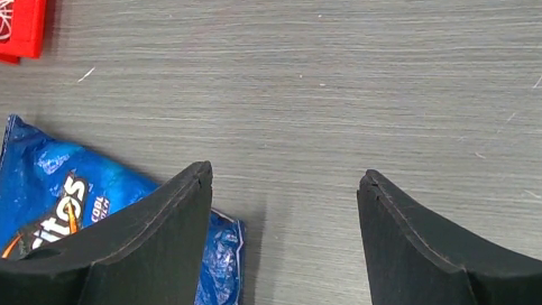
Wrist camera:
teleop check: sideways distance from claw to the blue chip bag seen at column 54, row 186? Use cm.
22.9 centimeters left
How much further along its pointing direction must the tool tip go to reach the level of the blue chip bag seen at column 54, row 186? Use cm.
14.4 centimeters
